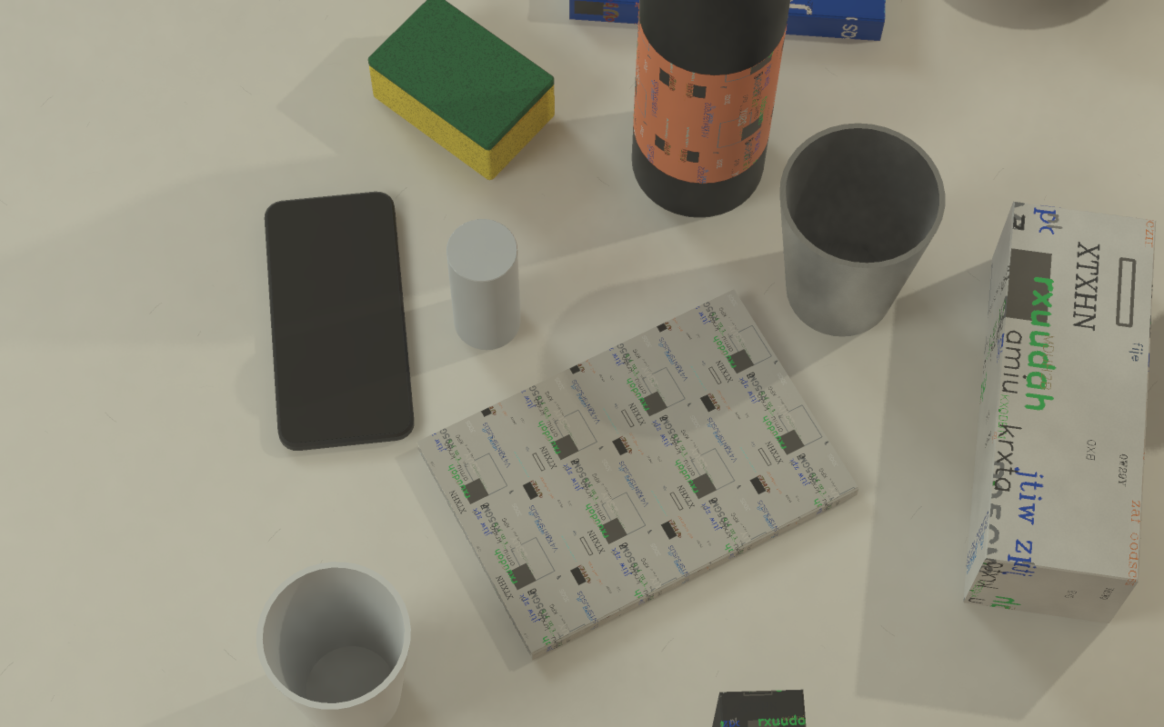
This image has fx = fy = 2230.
How far back from the lens is pixel (839, 305)?
(1) 2530 mm (2) 1730 mm (3) 1183 mm (4) 3700 mm
=> 3
I want to know how far pixel (1074, 174) is from the camera.
(1) 1859 mm (2) 1273 mm (3) 597 mm (4) 872 mm
=> 2
Estimate the distance that separates the phone at (337, 322) and the cup at (857, 220).
(1) 834 mm (2) 588 mm (3) 292 mm (4) 414 mm
=> 3
